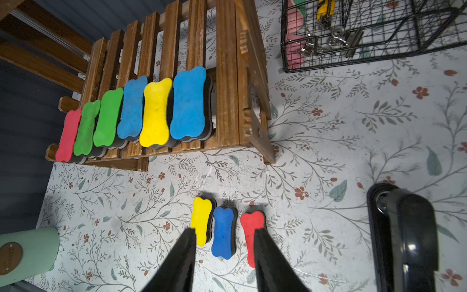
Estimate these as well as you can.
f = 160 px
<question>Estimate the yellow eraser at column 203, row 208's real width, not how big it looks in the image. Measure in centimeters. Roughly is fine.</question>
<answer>It measures about 4 centimeters.</answer>
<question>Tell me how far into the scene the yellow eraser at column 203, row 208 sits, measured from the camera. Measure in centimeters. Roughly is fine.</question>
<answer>I'd say 29 centimeters.</answer>
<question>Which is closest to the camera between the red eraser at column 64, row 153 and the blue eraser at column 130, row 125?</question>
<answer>The blue eraser is closer.</answer>
